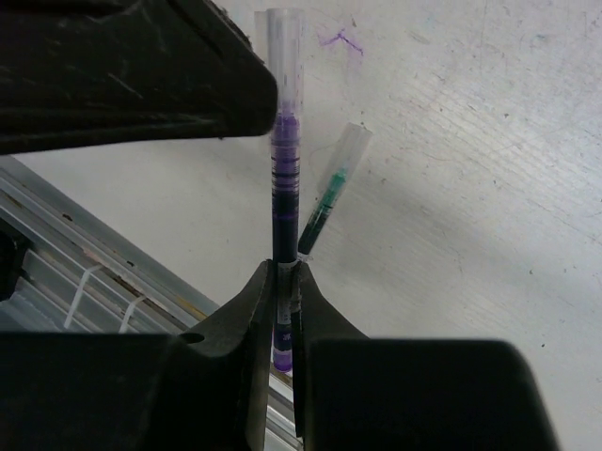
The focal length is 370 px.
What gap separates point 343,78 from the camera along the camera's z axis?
213 mm

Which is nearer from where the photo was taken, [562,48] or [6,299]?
[562,48]

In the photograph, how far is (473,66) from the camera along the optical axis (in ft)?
0.634

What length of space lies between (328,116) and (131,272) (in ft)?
0.641

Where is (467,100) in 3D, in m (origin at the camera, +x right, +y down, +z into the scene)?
(0.090, -0.071, 0.197)

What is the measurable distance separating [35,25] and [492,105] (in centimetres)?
20.0

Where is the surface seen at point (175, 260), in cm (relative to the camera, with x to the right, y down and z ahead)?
(-9.1, 2.2, 26.6)

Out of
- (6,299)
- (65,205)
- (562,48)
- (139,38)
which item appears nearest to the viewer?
(139,38)

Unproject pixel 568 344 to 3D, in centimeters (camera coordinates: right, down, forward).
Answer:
(14.9, 6.3, 20.4)

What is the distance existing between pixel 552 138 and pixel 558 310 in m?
0.094

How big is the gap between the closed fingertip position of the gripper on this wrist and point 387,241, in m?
0.094

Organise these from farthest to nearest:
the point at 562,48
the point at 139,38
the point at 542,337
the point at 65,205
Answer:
1. the point at 65,205
2. the point at 542,337
3. the point at 562,48
4. the point at 139,38

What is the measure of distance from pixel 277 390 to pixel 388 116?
20.4 cm

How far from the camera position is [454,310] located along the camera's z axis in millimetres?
218

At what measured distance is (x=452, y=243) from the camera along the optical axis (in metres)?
0.212

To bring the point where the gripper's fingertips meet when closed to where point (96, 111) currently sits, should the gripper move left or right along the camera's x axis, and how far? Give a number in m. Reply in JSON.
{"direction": "left", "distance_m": 0.033}

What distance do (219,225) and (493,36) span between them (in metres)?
0.194

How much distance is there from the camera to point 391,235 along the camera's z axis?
22.1cm

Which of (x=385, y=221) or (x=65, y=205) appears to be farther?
(x=65, y=205)

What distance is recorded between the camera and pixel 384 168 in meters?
0.215

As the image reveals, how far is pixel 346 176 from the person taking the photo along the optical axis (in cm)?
22.1

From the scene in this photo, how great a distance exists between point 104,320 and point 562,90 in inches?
13.69

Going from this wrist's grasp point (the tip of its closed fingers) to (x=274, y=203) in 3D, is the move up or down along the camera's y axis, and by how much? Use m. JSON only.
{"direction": "up", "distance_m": 0.026}

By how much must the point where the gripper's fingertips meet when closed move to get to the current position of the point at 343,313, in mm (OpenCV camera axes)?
(34, 37, 89)

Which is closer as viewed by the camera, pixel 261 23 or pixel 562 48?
pixel 562 48

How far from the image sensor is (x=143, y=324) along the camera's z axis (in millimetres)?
290

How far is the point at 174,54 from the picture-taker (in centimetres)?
7.2
